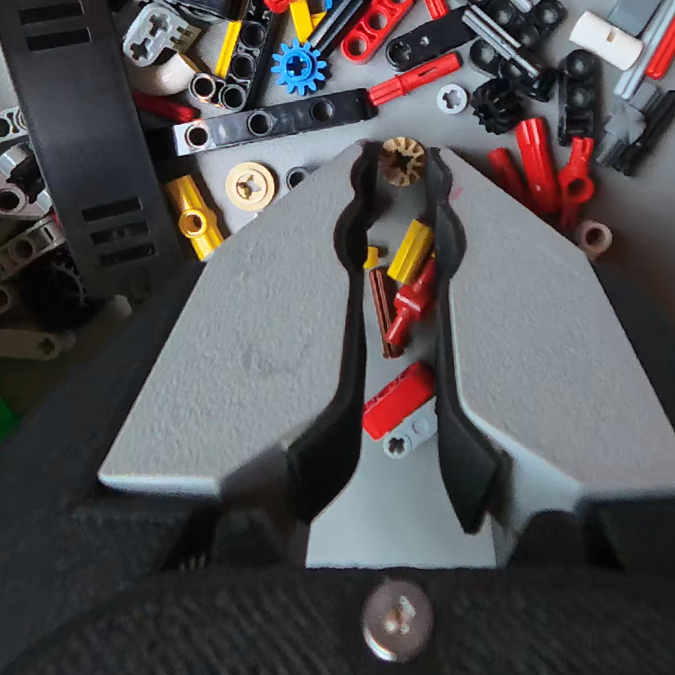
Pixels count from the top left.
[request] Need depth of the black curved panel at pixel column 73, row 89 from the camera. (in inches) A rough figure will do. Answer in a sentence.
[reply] The black curved panel at pixel column 73, row 89 appears at a camera distance of 5 inches.
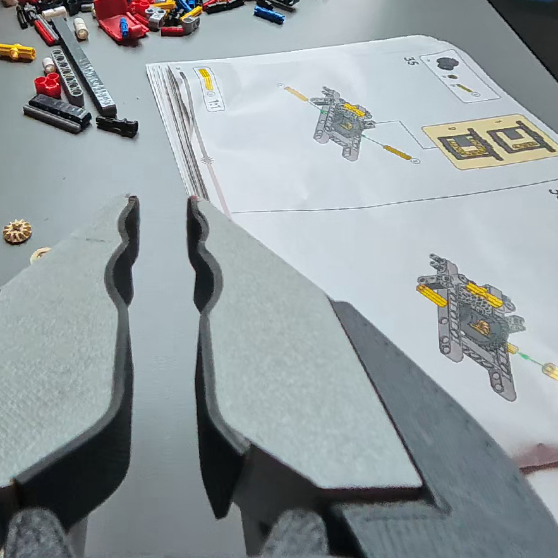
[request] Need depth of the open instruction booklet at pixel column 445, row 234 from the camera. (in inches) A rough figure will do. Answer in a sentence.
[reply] The open instruction booklet at pixel column 445, row 234 appears at a camera distance of 10 inches.
